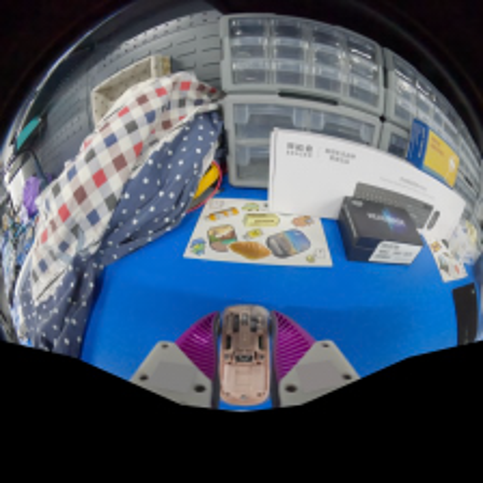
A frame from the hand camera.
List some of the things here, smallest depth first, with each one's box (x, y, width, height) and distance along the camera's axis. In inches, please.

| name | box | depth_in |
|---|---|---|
| small black box | [339, 196, 84, 69] | 8.5 |
| clear plastic drawer organizer | [222, 95, 160, 93] | 10.8 |
| sticker sheet | [183, 198, 149, 69] | 11.8 |

